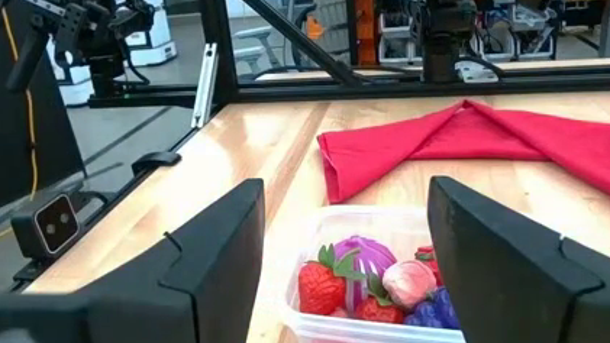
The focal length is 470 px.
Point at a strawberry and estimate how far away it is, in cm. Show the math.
Pixel: (325, 272)
Edges: (299, 280), (361, 280)
Span in pixels = 361 − 299 = 62 px
Physical span ≈ 4.0 cm
Distance from the camera = focal length × physical span / span in pixels = 470 × 4.0 / 62 = 30.3 cm
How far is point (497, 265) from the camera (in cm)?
7.4
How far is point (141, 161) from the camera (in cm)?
59.6
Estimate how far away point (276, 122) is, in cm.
70.2
